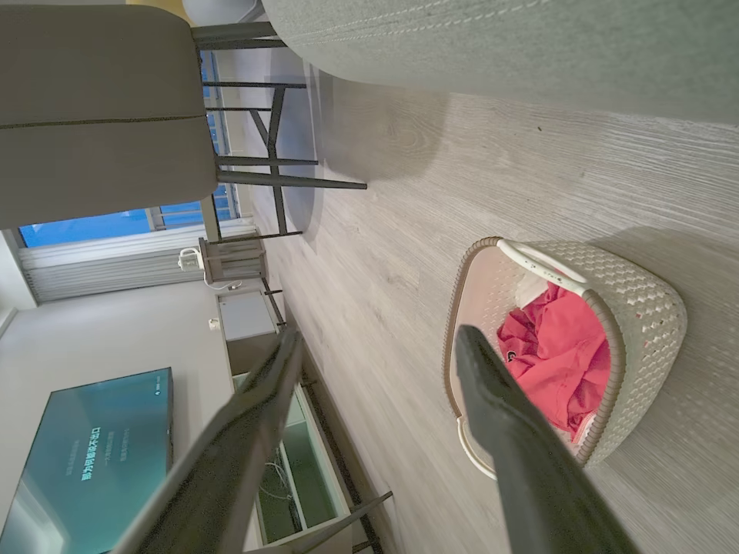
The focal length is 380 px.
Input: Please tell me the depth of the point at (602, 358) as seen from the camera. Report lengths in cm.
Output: Approx. 39.7cm.
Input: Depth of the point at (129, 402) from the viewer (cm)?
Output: Approx. 227.9cm.
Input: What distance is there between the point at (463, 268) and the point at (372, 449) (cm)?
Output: Approx. 127.0cm.
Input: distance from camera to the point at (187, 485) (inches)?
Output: Approx. 2.6in.
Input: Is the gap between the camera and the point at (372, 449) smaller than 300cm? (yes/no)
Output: Yes.
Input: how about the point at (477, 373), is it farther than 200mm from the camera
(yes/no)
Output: No.
